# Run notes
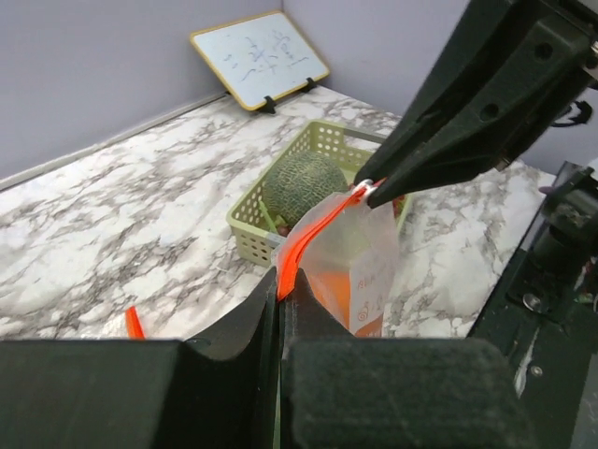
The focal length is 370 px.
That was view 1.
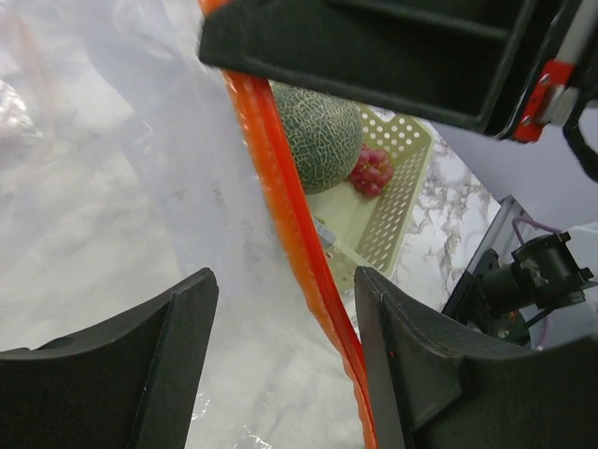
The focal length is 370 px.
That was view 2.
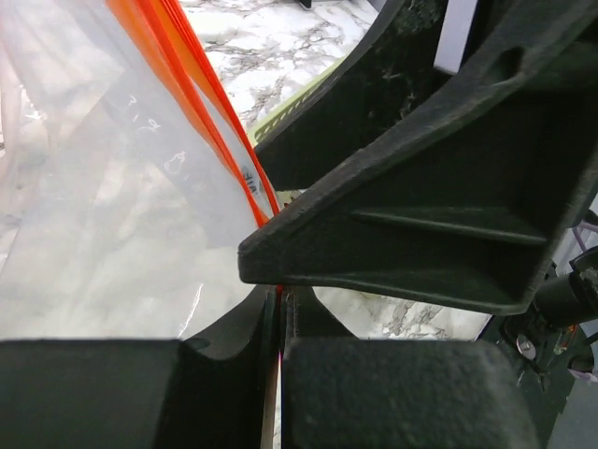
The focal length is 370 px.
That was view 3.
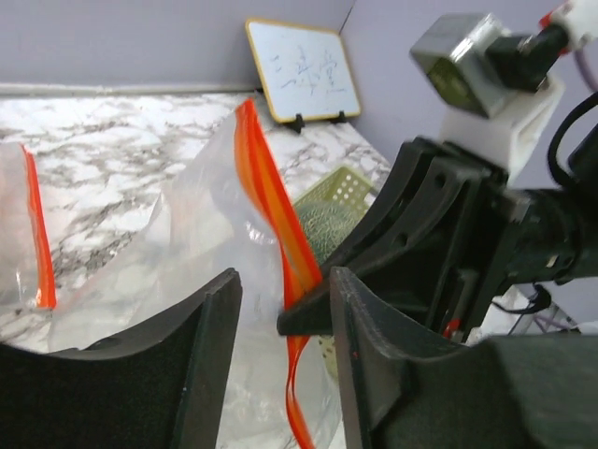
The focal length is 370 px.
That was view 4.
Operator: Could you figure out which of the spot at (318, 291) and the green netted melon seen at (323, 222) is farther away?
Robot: the green netted melon seen at (323, 222)
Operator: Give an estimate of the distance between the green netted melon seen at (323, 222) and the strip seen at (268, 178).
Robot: approximately 0.27 meters
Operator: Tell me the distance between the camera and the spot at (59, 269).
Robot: approximately 0.39 meters
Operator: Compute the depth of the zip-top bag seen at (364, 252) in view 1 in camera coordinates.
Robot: approximately 0.22 meters
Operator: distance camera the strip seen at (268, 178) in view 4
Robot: approximately 0.18 meters
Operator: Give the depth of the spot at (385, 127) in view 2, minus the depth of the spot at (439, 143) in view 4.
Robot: 0.35 meters
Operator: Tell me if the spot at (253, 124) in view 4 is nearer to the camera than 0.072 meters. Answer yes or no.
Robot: no
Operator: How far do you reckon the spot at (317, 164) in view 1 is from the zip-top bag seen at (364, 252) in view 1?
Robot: approximately 0.28 meters
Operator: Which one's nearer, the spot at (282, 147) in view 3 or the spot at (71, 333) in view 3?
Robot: the spot at (282, 147) in view 3
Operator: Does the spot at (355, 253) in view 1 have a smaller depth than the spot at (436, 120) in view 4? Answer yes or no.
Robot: yes
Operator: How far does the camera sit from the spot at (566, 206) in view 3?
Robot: approximately 0.08 meters
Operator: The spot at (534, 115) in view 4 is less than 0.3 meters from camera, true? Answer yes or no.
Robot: yes
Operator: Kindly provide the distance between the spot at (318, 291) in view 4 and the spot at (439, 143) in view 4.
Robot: approximately 0.10 meters
